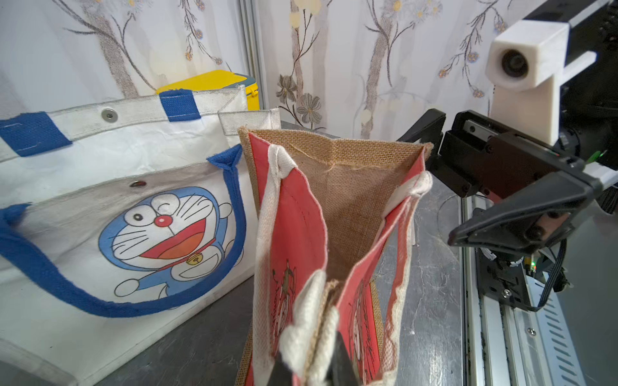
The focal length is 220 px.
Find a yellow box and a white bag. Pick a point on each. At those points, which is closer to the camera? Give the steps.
Yellow box: pixel (217, 79), depth: about 55.1 cm
White bag: pixel (136, 228), depth: about 21.4 cm
Compare the depths: 21.4 < 55.1
Closer: white bag
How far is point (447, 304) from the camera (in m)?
0.327
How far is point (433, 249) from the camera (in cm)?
38.8
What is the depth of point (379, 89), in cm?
57.2
